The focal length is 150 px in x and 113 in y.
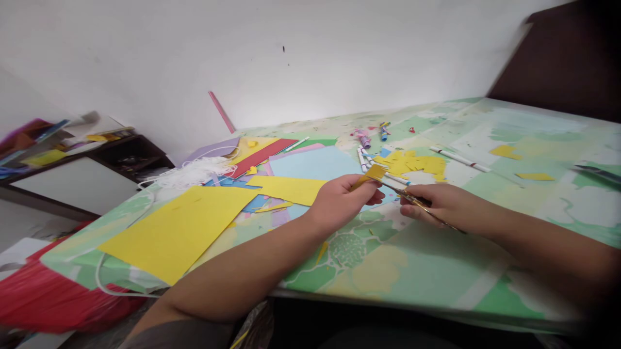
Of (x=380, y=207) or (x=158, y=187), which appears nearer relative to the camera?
(x=380, y=207)

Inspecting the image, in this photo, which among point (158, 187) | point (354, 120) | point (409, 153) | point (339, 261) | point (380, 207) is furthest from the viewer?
point (354, 120)

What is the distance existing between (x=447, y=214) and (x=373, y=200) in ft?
0.245

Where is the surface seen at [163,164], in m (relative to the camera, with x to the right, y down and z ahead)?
(-1.175, -0.119, 1.201)

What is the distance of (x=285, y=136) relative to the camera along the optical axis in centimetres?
65.8

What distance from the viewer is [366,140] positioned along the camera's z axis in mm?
448

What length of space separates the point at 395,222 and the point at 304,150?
362mm

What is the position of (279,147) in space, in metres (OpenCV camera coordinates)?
(-0.117, -0.134, 0.546)

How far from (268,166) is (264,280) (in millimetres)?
339

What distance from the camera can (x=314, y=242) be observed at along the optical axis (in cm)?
16.9

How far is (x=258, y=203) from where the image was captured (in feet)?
1.057

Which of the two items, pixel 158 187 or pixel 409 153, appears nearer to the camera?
pixel 409 153

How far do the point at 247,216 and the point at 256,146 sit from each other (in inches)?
15.57

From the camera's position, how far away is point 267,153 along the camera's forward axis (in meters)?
0.513

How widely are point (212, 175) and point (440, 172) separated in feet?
1.846

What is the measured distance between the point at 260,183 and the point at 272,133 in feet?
1.452

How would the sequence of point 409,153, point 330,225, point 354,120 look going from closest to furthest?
point 330,225
point 409,153
point 354,120

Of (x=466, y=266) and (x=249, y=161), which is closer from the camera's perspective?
(x=466, y=266)

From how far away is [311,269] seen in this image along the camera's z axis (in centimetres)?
20.0

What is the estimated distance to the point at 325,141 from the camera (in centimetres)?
52.4

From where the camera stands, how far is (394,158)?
37.0cm

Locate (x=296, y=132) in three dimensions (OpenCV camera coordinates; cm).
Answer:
(-7.0, -24.9, 66.7)

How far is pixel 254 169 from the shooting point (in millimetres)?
430
